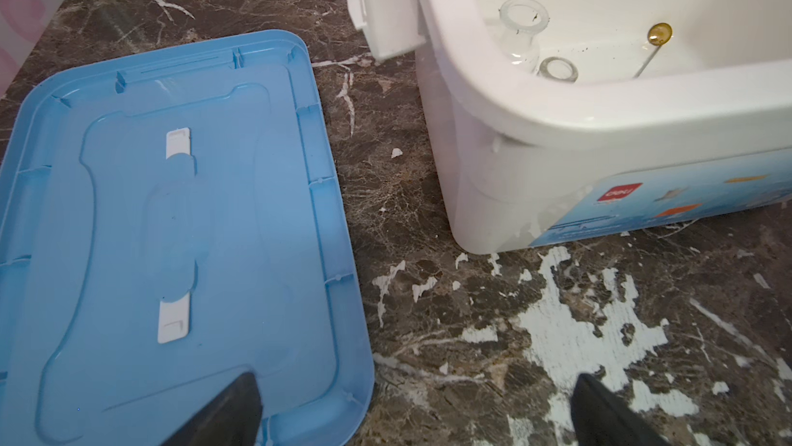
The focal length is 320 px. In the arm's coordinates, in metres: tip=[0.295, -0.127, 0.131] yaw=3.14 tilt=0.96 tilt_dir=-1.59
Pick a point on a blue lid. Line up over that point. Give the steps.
Blue lid: pixel (162, 265)
Spot straight below the gripper: (405, 392)
Gap right in the picture ~ -0.173 m
Gap up in the picture ~ 0.077 m
Picture right, in the arm's axes = (cos(yaw), sin(yaw)) = (cos(3.14), sin(3.14)) = (-1.000, 0.002)
Picture up, in the arm's axes = (-sin(yaw), cos(yaw)) = (-0.002, -1.000)
Move = gap right * picture right + gap up * picture up = -0.173 * (-1.000, 0.002) + 0.077 * (-0.002, -1.000) = (0.173, -0.077) m
Goal = tip + move = (0.295, -0.127) + (0.173, -0.077) = (0.468, -0.204) m
Length of the move = sqrt(0.173**2 + (-0.077)**2) = 0.189 m
Already lined up (within 0.02 m)? 0.189 >= 0.02, so no
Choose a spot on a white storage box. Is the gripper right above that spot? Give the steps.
White storage box: pixel (750, 117)
Spot straight below the gripper: (405, 392)
Gap right in the picture ~ 0.084 m
Gap up in the picture ~ 0.055 m
Picture right, in the arm's axes = (cos(yaw), sin(yaw)) = (cos(3.14), sin(3.14)) = (-1.000, 0.002)
Picture up, in the arm's axes = (-sin(yaw), cos(yaw)) = (-0.002, -1.000)
Move = gap right * picture right + gap up * picture up = 0.084 * (-1.000, 0.002) + 0.055 * (-0.002, -1.000) = (-0.084, -0.055) m
Goal = tip + move = (0.295, -0.127) + (-0.084, -0.055) = (0.211, -0.182) m
Length of the move = sqrt((-0.084)**2 + (-0.055)**2) = 0.100 m
Lined up (within 0.02 m)? 0.100 >= 0.02, so no
